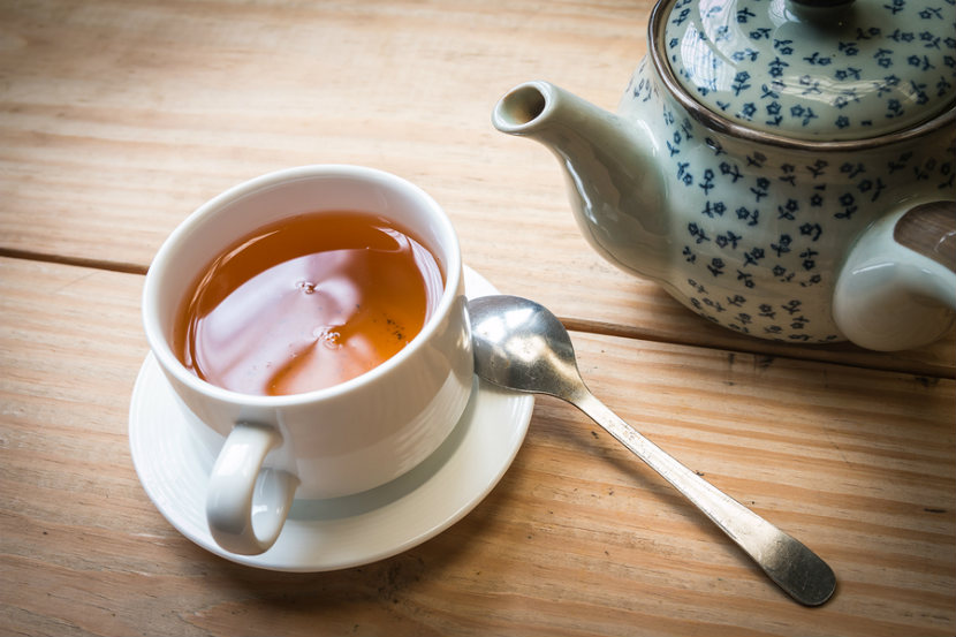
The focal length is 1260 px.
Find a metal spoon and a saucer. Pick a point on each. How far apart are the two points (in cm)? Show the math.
Metal spoon: pixel (554, 372), depth ≈ 42.9 cm
Saucer: pixel (336, 516), depth ≈ 39.1 cm
Difference across the image ≈ 8.2 cm
Depth difference = 42.9 − 39.1 = 3.8 cm
Straight-line distance = √(difference across the image² + depth difference²) = √(8.2² + 3.8²) = 9.0 cm
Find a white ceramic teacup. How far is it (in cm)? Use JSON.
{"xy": [336, 414], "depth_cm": 35.8}
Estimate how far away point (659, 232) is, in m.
0.42
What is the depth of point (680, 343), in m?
0.46
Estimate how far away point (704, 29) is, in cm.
40.3
